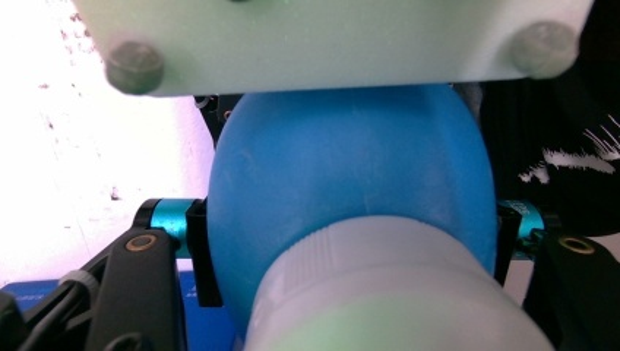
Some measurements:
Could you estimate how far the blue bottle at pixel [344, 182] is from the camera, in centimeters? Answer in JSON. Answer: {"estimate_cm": 8}
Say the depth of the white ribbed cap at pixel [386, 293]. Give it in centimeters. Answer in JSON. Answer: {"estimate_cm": 5}
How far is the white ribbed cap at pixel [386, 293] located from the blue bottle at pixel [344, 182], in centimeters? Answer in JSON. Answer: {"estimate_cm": 3}
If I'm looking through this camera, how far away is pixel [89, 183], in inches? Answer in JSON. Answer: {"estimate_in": 11}
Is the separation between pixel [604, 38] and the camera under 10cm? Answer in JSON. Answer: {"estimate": false}
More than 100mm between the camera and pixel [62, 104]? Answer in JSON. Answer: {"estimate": true}
